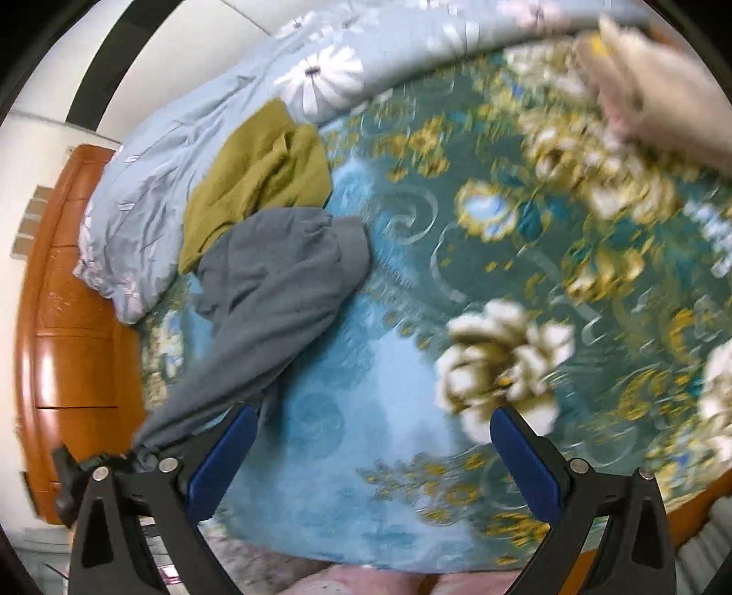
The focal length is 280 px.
I'd like to know which is nearer the camera: the teal floral bedspread at [457, 256] or the olive-green garment at [260, 169].
A: the olive-green garment
B: the teal floral bedspread
Answer:
B: the teal floral bedspread
depth from camera for the point at [534, 401]
A: 14.6in
B: 10.2in
C: 20.8in
D: 7.1in
Answer:
B: 10.2in
Find how much deeper the point at [298, 517] is than the point at [469, 514] in this image.
A: 2.7in
B: 5.1in
Answer:
B: 5.1in
Who's closer to the camera, the point at [361, 144] or the grey sweatshirt at [274, 293]?
A: the point at [361, 144]
B: the grey sweatshirt at [274, 293]
Answer:
B: the grey sweatshirt at [274, 293]
For the point at [277, 234] and the point at [226, 157], which is farther from the camera?
A: the point at [226, 157]
B: the point at [277, 234]
Answer:
A: the point at [226, 157]
How far away does the point at [289, 386] sit from the point where this was shot?
A: 17.0in
B: 8.7in
Answer:
A: 17.0in
